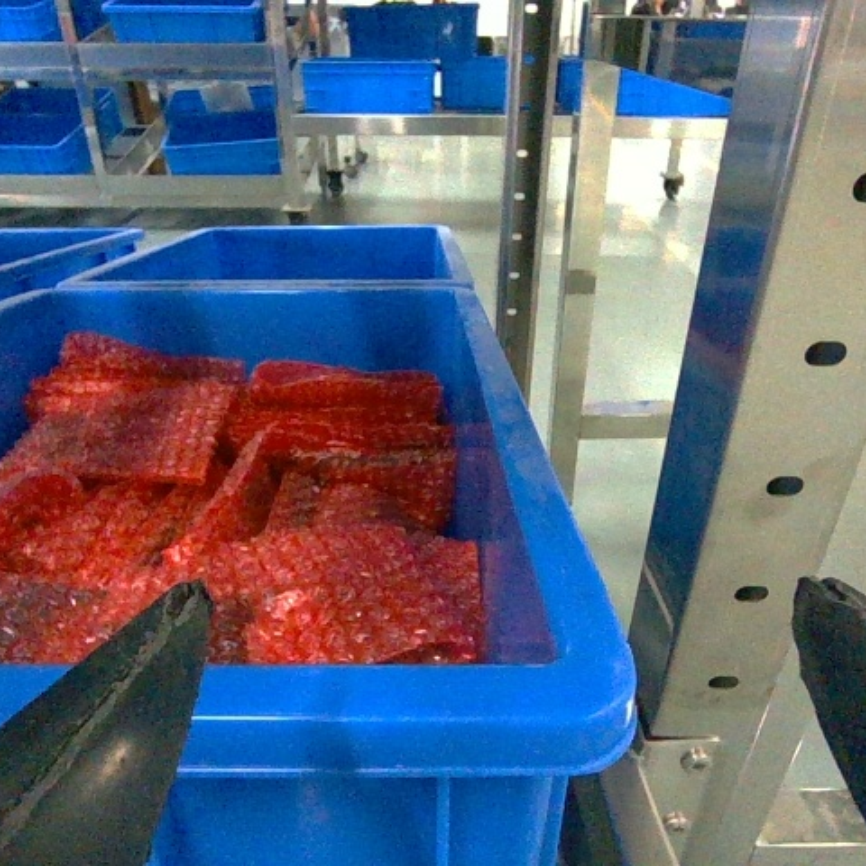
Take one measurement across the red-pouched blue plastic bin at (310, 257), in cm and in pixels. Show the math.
Real size ~ 34.4 cm
Endpoints: (127, 257), (462, 257)
Apparent size = 462 - 127 = 335 px
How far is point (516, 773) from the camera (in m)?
0.147
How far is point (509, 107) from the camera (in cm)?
79.4
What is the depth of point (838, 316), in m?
0.215
